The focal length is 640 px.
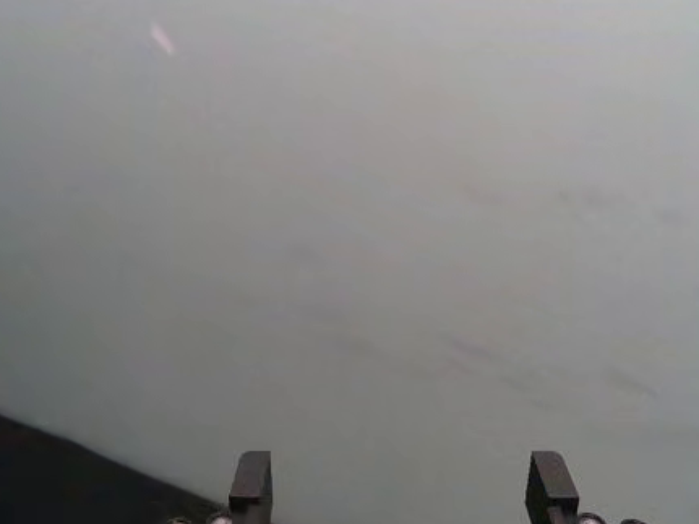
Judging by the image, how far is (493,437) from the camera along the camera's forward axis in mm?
408

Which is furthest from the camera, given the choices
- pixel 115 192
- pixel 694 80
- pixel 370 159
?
pixel 115 192

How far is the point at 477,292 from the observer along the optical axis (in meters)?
0.393

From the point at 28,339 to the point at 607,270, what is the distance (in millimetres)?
502

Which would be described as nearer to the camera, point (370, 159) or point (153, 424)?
point (370, 159)

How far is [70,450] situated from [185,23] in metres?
0.374

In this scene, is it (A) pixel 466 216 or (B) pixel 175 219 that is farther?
(B) pixel 175 219

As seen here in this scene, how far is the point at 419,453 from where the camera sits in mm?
434

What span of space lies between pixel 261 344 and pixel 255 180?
0.396 feet

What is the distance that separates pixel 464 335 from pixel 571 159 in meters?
0.126

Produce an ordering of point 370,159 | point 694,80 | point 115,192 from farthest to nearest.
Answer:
1. point 115,192
2. point 370,159
3. point 694,80

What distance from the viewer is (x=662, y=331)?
1.145ft

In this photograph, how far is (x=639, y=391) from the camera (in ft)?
1.185

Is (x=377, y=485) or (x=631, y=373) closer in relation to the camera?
(x=631, y=373)

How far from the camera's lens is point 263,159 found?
441 millimetres

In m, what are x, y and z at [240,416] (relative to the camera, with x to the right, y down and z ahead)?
(-0.084, 0.120, 0.497)

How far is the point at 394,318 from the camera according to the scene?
0.422 m

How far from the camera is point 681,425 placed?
0.354 meters

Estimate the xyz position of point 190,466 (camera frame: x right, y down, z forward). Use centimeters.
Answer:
(-13.2, 17.0, 53.2)

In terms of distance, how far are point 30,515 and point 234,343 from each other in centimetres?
19.9

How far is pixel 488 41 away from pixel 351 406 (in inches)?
10.11

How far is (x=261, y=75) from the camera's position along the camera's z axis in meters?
0.428

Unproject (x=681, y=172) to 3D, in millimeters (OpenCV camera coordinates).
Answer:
(175, -47, 329)
